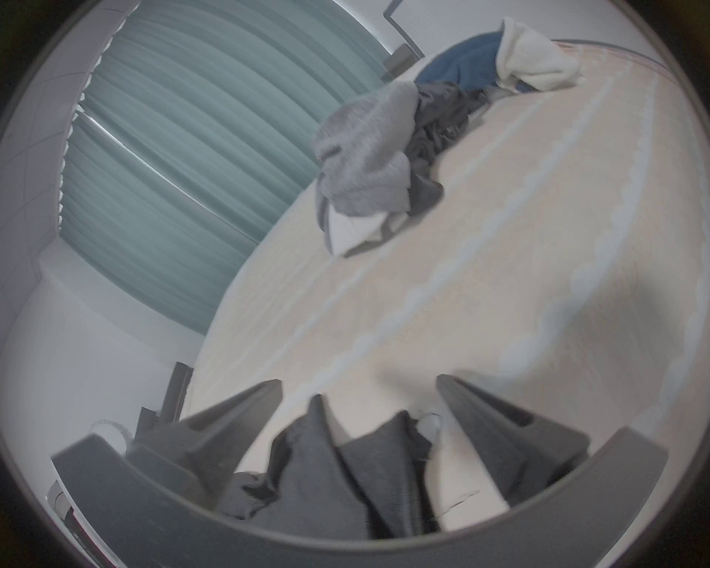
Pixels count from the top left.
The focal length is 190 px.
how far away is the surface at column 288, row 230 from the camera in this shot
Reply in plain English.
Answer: 0.653 m or so.
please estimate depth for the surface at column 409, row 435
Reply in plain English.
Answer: Around 0.090 m.
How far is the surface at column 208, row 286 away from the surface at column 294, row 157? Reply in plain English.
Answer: Just about 1.457 m.
